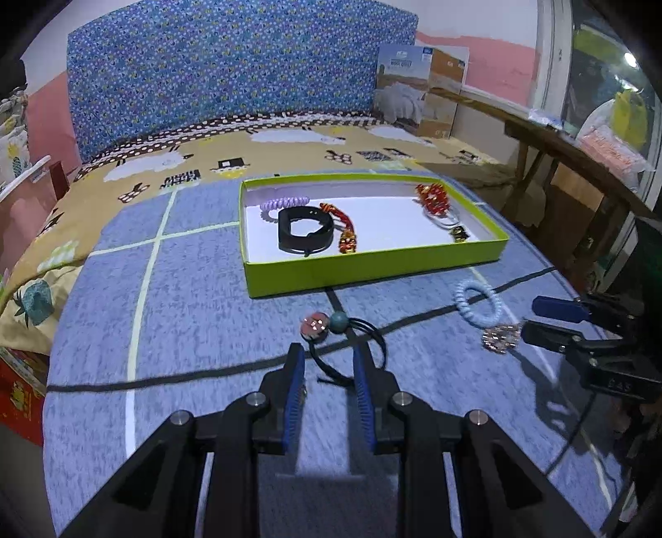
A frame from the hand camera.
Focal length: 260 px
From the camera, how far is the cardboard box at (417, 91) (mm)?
Around 922 mm.
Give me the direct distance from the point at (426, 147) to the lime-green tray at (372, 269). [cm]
Close to 98.2 cm.
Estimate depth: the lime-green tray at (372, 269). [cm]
19.6 cm or so.
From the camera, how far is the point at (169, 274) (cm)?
Maybe 19.4 cm.
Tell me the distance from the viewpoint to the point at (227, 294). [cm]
18.5 cm.
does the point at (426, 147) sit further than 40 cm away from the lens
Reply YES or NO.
YES.
